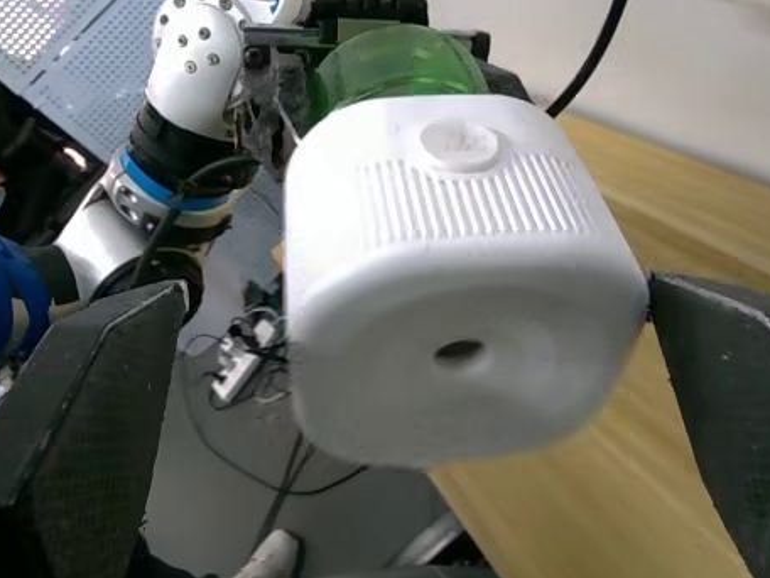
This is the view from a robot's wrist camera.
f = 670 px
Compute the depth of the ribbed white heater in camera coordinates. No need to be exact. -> Its depth is about 88 mm.
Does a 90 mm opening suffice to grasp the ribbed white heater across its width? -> yep
